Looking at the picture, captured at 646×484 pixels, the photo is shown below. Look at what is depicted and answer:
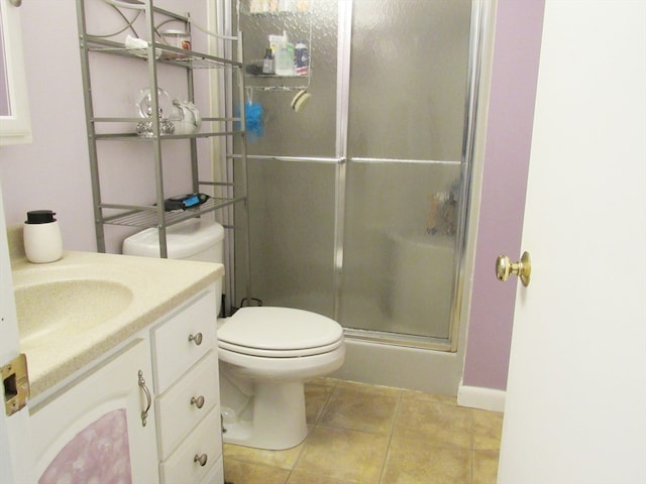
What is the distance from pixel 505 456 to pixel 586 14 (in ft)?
3.07

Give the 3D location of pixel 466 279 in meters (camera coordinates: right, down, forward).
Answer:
(0.63, 0.17, 2.29)

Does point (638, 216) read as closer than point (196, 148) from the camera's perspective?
Yes

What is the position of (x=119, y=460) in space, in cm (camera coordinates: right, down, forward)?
(-41, 44, 106)

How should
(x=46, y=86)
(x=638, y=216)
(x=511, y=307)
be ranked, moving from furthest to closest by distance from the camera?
(x=511, y=307), (x=46, y=86), (x=638, y=216)

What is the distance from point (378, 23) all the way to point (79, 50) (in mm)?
1193

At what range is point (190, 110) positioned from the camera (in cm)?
197

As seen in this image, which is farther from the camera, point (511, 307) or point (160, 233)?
point (511, 307)

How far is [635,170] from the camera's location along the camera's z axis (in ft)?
1.91

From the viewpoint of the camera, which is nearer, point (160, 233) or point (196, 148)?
point (160, 233)

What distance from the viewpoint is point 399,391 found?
7.97ft

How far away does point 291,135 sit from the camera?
2.39 metres

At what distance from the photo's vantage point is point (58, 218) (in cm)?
156

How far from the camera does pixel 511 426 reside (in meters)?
1.14

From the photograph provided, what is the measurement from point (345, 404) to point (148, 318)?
4.60ft

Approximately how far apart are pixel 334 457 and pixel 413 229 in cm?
101

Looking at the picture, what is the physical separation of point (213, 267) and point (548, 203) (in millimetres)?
871

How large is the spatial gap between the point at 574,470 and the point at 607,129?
0.47m

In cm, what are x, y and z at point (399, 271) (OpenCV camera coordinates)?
(35, 14, 240)

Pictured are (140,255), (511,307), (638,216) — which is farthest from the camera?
(511,307)

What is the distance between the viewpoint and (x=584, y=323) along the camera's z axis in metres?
0.71

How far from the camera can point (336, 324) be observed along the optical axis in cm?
201

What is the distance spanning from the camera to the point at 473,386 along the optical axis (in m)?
2.31
